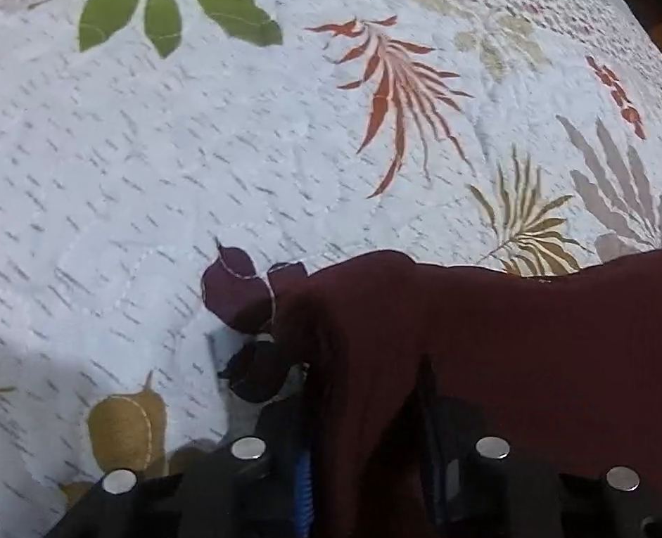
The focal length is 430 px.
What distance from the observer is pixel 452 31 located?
23.5 cm

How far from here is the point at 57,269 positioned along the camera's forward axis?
0.099 meters

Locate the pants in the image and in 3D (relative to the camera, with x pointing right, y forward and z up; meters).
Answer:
(545,360), at (0.077, 0.141, -0.034)

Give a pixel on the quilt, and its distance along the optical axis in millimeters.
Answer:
[159, 171], 124 millimeters

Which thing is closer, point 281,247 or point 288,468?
point 288,468

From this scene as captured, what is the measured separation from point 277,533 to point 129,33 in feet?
0.538

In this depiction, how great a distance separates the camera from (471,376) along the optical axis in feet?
0.448

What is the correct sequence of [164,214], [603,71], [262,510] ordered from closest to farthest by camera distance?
[262,510] → [164,214] → [603,71]

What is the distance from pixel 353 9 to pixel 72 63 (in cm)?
14.6

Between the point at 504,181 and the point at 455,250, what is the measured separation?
0.200 ft

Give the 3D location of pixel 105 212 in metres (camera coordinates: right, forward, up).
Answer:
(-0.065, 0.111, 0.015)

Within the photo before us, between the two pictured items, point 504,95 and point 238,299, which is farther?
point 504,95

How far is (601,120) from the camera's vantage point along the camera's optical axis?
0.290m

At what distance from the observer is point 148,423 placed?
0.325 feet

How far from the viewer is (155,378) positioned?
10.4 cm

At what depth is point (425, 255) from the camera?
167 mm

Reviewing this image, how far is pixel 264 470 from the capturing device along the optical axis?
0.073 meters

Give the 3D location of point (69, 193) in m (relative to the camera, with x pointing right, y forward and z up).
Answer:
(-0.076, 0.107, 0.021)

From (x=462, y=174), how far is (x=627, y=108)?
0.924 ft
